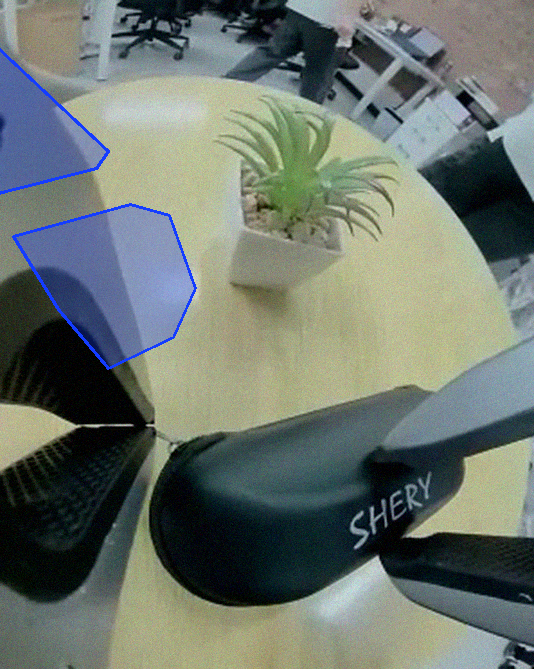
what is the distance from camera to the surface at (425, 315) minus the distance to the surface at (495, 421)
0.170m
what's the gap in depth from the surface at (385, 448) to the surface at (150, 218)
0.083m
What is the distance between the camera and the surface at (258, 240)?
0.119m
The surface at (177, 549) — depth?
0.067m
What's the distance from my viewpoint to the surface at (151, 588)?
0.084m
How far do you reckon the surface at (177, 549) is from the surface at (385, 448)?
0.078m
